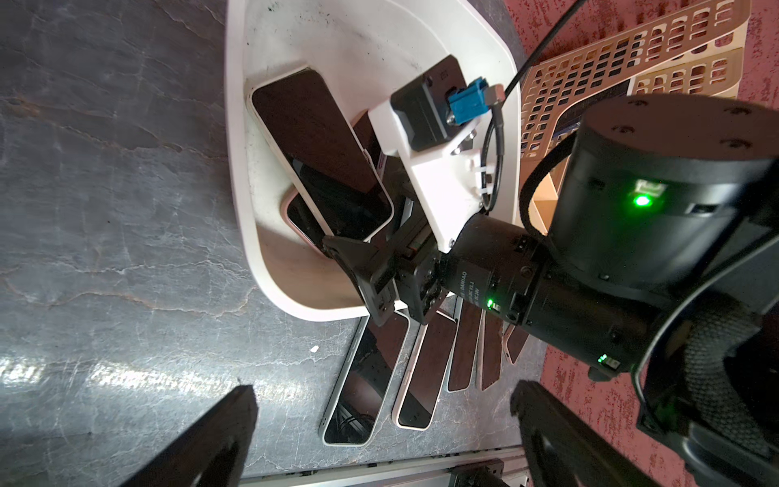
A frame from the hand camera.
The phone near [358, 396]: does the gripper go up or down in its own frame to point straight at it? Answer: Down.
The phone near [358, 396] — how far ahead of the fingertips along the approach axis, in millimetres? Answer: Approximately 143mm.
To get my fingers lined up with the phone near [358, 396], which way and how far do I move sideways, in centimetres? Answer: 3cm left.
